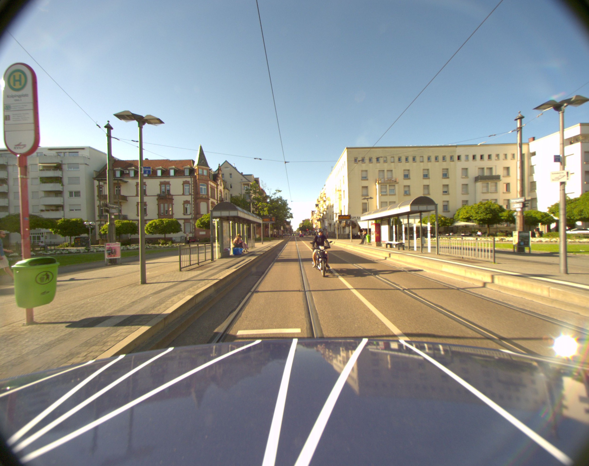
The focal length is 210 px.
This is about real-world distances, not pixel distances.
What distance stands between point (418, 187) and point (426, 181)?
7.00 feet

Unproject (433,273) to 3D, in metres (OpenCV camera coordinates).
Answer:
(4.94, 1.37, 7.41)

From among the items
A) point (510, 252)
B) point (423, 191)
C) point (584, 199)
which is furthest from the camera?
point (423, 191)

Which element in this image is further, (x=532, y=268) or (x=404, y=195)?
(x=404, y=195)

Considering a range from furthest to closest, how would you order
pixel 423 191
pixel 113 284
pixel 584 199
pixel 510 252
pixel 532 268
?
pixel 423 191
pixel 584 199
pixel 510 252
pixel 532 268
pixel 113 284

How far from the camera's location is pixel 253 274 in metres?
8.56

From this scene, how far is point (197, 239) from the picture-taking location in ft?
139

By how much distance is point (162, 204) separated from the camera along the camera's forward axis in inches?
1647

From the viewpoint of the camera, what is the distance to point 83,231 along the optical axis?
3622cm

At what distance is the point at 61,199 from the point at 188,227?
25754mm

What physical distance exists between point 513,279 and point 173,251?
2307cm

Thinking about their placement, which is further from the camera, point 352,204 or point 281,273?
point 352,204

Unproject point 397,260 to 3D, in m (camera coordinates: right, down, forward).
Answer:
(5.04, 1.26, 10.25)

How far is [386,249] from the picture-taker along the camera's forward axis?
1511 centimetres

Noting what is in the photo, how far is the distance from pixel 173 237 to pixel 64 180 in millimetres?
25368

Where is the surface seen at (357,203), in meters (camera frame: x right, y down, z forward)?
(12.41, -6.43, 41.69)

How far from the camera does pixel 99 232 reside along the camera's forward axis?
139ft

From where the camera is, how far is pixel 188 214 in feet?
139

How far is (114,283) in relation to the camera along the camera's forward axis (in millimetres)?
7025

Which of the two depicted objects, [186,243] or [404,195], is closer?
[186,243]

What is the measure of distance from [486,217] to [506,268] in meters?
36.3

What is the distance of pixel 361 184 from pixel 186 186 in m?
35.6

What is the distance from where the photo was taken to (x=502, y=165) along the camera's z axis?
4159cm
